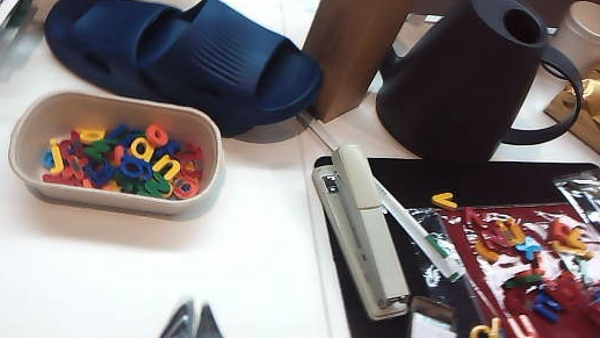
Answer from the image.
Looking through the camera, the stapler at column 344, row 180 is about 510 mm away.
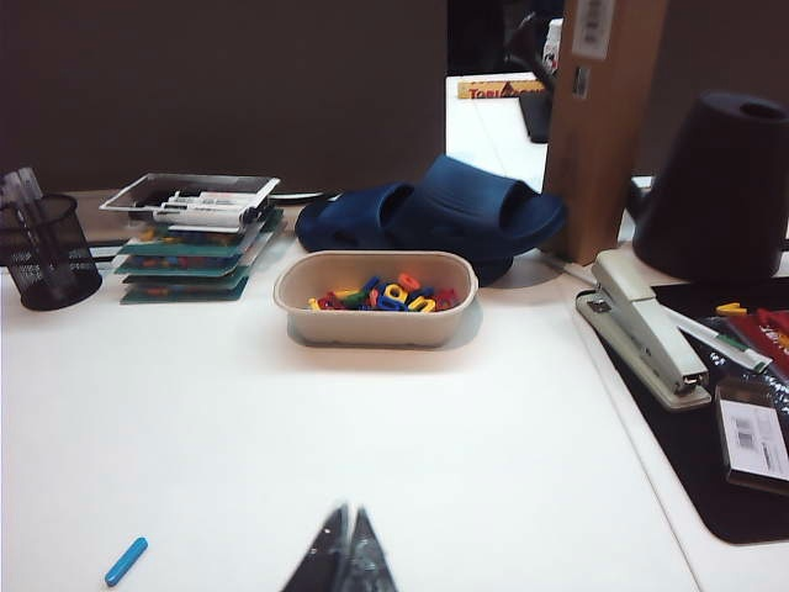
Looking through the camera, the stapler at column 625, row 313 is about 497 mm away.
